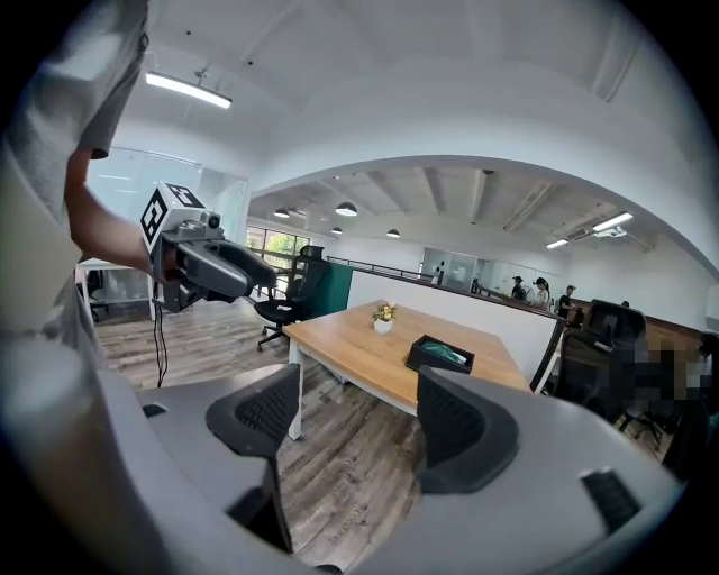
> camera to the box at (442, 356) distance pls
Report lengths in metres.
about 0.50 meters
> From the camera, how far is the spot at pixel (351, 417), in metres?
about 1.06 meters
> Tell me how far it is between the spot at pixel (351, 417) and the box at (442, 356). Report lengths in metres.
about 0.99 meters
